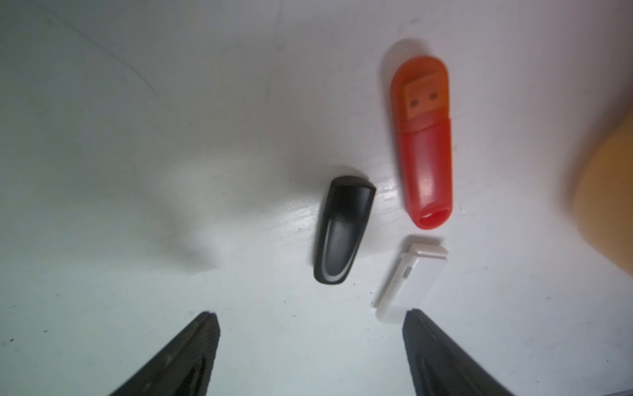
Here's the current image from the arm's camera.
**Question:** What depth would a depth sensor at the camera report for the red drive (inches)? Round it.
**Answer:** 3 in

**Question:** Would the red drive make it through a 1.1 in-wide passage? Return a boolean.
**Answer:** True

